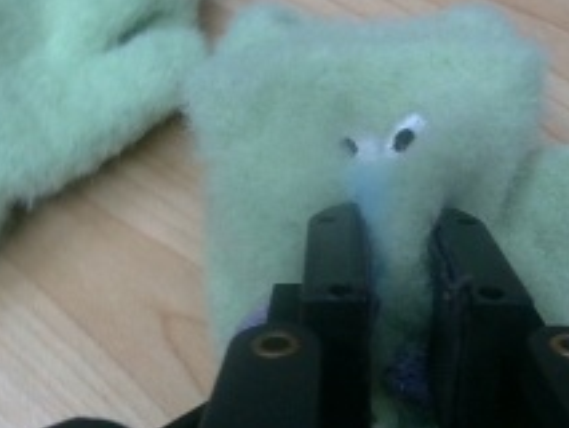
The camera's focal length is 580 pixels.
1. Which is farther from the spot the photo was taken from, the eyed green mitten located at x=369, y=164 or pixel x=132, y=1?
Pixel x=132, y=1.
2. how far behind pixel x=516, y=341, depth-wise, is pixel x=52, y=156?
4.6 cm.
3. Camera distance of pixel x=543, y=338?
6.7 cm.
